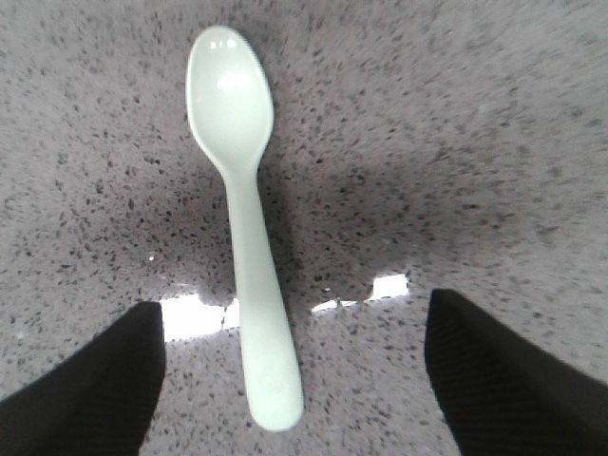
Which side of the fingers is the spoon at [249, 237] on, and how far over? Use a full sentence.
Compared with the fingertips, the spoon at [249, 237] sits off to the side by 1.6 cm to the left.
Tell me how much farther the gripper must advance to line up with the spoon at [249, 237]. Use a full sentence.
Depth-wise, along the approach, the spoon at [249, 237] lies in front of the fingers by 7.2 cm.
